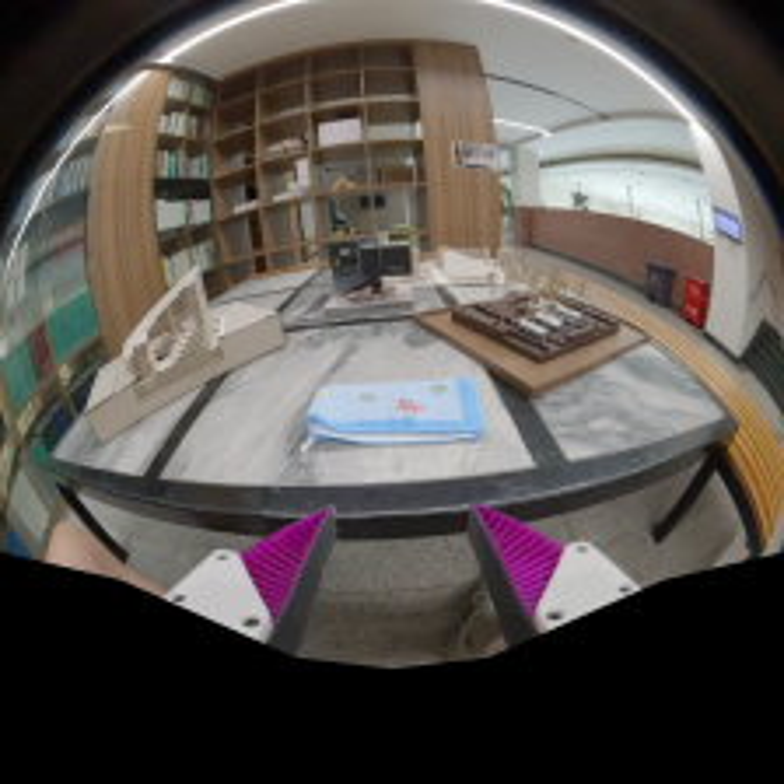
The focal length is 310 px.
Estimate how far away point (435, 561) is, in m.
0.727
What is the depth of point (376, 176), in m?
2.746
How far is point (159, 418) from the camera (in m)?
0.496
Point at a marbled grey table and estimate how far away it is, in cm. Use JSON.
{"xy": [264, 428], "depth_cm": 45.4}
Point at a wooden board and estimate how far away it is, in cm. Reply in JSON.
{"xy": [540, 376], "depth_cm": 51.5}
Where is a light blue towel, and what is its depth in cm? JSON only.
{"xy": [397, 411], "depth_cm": 44.5}
